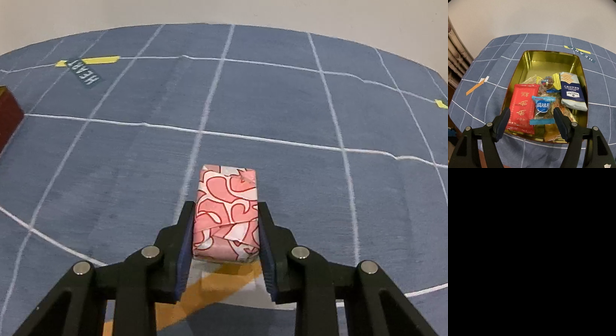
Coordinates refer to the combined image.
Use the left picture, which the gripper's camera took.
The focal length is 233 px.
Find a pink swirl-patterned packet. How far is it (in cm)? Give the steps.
Location: (226, 212)
Edges: (196, 212), (257, 215)
Size in pixels = sqrt((257 - 196)^2 + (215 - 212)^2) = 61 px
True size ≈ 2.9 cm
Distance from the camera = focal length * true size / size in pixels = 233 * 2.9 / 61 = 11.1 cm
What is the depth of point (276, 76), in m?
0.256
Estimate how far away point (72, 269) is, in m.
0.060
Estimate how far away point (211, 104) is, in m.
0.225
